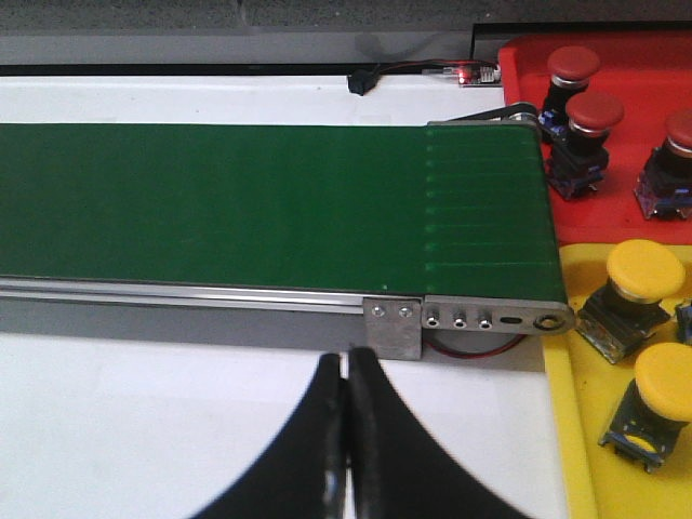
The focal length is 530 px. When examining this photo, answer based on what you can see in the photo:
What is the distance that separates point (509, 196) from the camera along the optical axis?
0.34 meters

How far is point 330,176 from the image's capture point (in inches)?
14.31

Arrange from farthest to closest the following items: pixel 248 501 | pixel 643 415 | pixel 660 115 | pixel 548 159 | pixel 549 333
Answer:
pixel 660 115
pixel 548 159
pixel 549 333
pixel 643 415
pixel 248 501

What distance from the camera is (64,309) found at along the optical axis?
1.327 ft

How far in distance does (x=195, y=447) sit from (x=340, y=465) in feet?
0.93

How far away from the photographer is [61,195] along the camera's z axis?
0.38m

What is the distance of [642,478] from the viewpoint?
0.29 m

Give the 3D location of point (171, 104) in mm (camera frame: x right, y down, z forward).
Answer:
(-178, -148, 557)

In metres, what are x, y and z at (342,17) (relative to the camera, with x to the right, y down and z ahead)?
(0.000, -0.216, 0.506)

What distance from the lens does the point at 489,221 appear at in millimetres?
326

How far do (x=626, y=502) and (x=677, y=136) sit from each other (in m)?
0.23

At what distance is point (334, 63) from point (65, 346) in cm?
37.3

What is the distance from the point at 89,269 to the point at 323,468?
0.995 feet

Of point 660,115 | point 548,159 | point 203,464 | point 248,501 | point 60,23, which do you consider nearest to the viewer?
point 248,501

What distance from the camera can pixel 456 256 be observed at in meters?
0.31

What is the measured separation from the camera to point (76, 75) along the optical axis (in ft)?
2.00

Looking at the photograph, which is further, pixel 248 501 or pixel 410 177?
pixel 410 177

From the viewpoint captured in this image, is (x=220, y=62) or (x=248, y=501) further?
(x=220, y=62)

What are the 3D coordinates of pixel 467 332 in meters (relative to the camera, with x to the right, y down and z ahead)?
(0.083, 0.057, 0.355)

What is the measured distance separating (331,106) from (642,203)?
0.950 feet

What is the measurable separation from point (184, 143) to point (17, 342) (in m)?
0.19

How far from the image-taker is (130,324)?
15.37 inches

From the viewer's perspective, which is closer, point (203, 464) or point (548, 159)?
point (203, 464)
